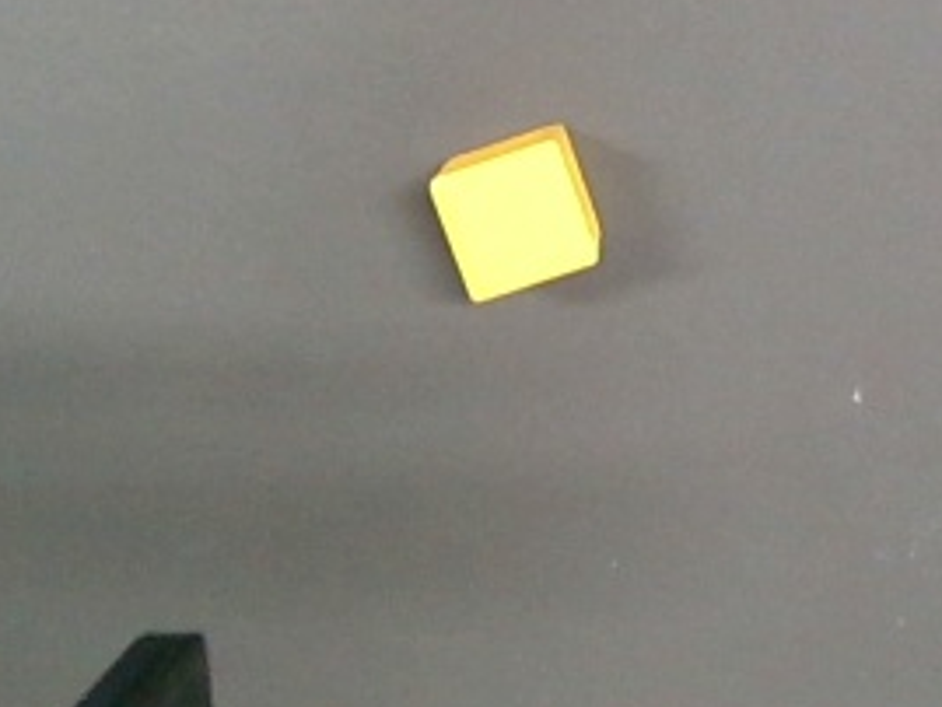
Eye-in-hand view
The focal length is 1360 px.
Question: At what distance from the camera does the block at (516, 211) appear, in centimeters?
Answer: 50.1

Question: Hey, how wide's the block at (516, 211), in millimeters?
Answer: 53

